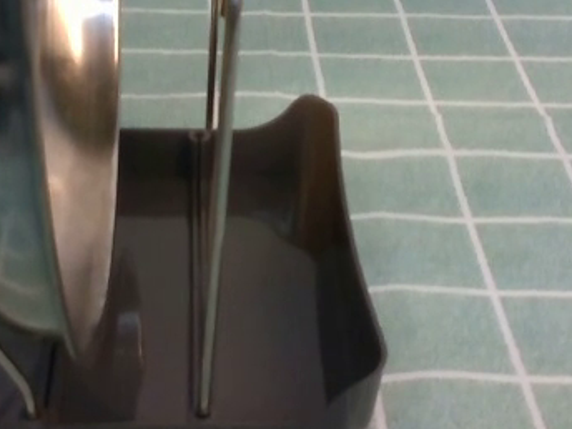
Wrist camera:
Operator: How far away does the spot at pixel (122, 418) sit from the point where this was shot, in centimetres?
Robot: About 31.6 centimetres.
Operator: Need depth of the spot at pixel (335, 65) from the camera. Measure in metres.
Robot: Maybe 0.473 metres.
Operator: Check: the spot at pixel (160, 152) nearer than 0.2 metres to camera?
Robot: nope
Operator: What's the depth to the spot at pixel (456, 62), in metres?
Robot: It's 0.484 metres away.
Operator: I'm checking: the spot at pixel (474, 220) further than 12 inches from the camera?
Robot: yep
